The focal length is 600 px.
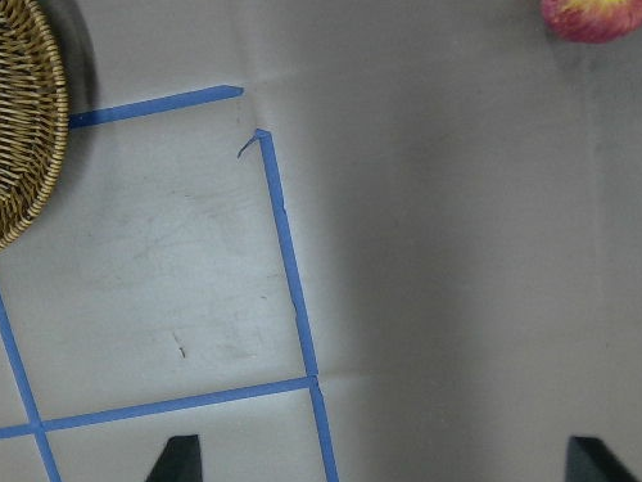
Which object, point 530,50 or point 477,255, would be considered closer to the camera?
point 530,50

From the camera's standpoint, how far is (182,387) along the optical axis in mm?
505

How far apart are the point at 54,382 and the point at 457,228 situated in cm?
35.7

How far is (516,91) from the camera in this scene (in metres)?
0.438

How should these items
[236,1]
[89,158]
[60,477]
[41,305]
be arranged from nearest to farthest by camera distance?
1. [236,1]
2. [89,158]
3. [41,305]
4. [60,477]

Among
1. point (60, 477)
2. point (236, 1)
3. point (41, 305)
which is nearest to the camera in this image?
point (236, 1)

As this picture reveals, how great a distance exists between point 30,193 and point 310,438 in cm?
29.8

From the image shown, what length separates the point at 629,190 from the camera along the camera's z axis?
1.498 feet

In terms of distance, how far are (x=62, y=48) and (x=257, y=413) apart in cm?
32.3

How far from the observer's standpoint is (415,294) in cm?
48.1

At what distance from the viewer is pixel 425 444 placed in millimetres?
516

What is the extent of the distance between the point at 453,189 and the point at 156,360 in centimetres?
27.9

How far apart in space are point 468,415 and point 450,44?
11.88 inches

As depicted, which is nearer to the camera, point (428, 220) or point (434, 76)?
point (434, 76)

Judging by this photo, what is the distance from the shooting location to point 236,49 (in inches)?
17.06

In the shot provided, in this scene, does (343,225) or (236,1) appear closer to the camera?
(236,1)

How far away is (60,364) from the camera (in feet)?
1.642

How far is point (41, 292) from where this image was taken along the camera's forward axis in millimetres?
484

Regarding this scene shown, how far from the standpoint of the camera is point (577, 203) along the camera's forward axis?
0.460 meters

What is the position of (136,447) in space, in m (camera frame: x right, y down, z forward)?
(-0.160, 0.180, 0.521)

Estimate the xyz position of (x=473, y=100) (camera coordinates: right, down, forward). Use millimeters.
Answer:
(111, -102, 441)

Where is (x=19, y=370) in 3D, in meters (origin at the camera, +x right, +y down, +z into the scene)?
(-0.252, 0.109, 0.503)

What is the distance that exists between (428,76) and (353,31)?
0.204 feet
